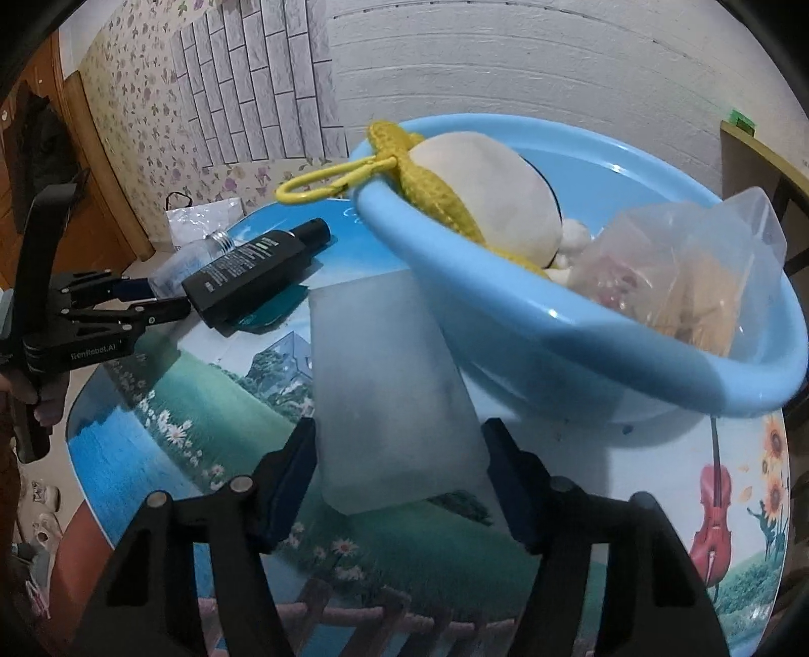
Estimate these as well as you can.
Measure the width of the frosted plastic box at pixel 390,389 from the image.
57 millimeters
The yellow-edged plush at pixel 486,202 and the blue basin at pixel 582,349: which of them is farther from the lens?
the yellow-edged plush
